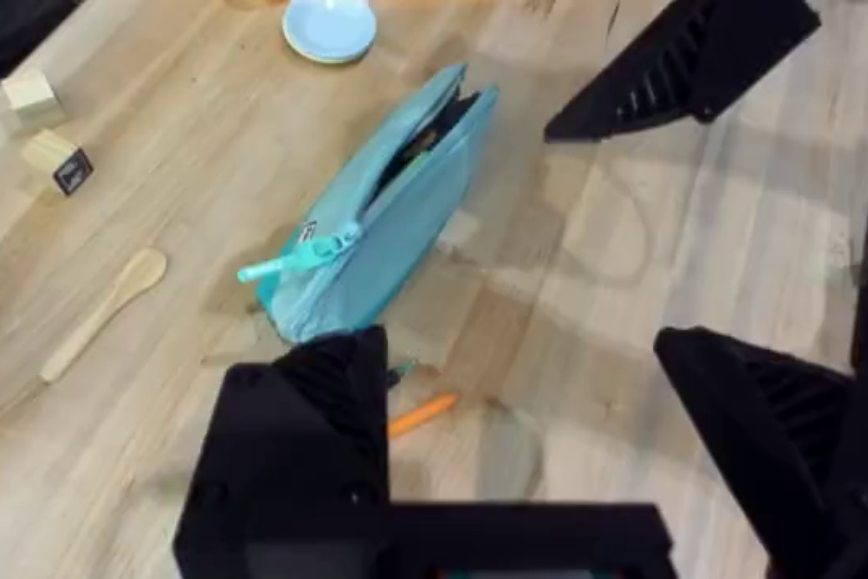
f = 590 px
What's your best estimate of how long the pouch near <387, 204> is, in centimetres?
Approximately 21.9 centimetres
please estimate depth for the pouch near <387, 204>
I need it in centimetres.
Approximately 35.6 centimetres
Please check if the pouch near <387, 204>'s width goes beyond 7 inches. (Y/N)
N
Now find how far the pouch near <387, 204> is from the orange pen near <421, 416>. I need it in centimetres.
Approximately 14.4 centimetres
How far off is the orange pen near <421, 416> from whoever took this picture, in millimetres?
Approximately 396 millimetres
